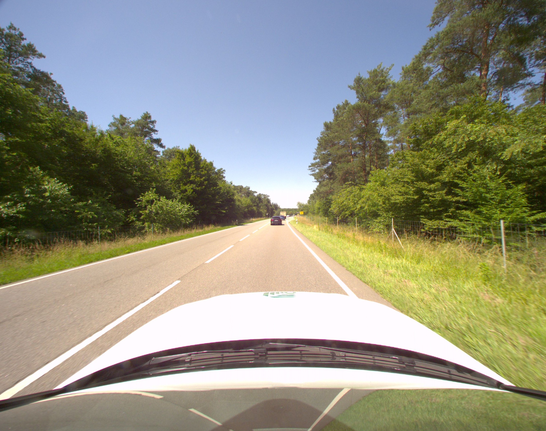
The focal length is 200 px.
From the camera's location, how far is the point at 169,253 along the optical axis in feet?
28.9

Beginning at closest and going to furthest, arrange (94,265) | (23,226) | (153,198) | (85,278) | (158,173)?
(85,278)
(94,265)
(23,226)
(153,198)
(158,173)

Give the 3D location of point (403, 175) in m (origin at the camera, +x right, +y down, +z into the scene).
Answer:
(8.77, -2.63, 14.11)

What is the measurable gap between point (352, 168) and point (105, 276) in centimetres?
2805

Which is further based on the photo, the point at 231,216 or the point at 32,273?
the point at 231,216

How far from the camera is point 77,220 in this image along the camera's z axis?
13208 mm

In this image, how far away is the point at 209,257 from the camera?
7.57m

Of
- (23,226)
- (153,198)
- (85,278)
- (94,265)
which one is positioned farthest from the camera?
(153,198)

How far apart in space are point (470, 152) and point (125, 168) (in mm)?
28975

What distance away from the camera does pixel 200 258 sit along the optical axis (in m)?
7.54

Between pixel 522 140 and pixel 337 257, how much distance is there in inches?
415

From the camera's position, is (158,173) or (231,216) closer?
(158,173)

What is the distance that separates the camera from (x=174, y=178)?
28.3 metres

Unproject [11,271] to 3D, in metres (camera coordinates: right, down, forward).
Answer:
(-8.34, 1.77, 6.42)

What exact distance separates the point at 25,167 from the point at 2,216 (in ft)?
17.4

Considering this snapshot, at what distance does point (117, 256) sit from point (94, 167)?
1702cm

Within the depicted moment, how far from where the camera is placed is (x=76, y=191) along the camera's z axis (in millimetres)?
17084

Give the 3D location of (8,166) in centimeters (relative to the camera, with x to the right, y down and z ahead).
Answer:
(-1381, -244, 1049)

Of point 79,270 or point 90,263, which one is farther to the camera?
point 90,263

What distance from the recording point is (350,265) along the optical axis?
19.1ft

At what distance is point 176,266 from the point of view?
6.39m

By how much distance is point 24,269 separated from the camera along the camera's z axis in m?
6.51

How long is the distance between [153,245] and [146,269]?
5860mm
